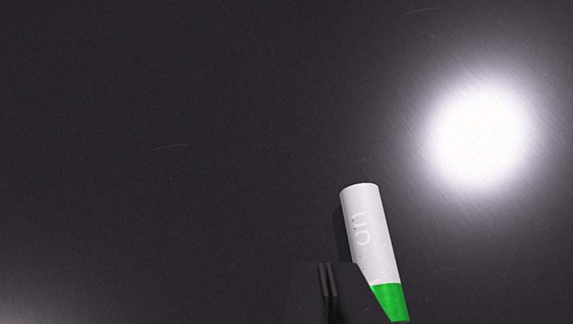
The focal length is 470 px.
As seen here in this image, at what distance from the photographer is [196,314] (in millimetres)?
249

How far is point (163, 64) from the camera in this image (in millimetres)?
325

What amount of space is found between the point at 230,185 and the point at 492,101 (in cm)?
16.2

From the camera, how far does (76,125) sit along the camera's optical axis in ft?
1.030

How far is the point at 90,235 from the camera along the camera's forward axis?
27.8 cm

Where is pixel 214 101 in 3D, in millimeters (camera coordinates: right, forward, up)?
(-47, 305, 39)

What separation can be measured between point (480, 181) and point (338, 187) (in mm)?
78

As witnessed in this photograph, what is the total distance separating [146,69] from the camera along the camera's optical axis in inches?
12.81

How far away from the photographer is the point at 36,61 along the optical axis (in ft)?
1.130

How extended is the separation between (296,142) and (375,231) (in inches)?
3.11

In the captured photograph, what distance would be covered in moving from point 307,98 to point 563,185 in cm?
15.2

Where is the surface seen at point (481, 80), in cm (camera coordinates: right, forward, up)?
(11.8, 28.2, 4.9)

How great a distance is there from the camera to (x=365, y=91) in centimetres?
29.1

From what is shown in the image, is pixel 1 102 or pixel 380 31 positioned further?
pixel 1 102

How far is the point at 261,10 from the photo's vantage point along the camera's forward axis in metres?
0.333

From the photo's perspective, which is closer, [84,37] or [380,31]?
[380,31]

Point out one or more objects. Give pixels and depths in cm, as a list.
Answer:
- battery (374, 247): 22.9 cm

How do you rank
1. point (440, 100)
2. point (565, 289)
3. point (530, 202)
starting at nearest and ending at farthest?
point (565, 289)
point (530, 202)
point (440, 100)
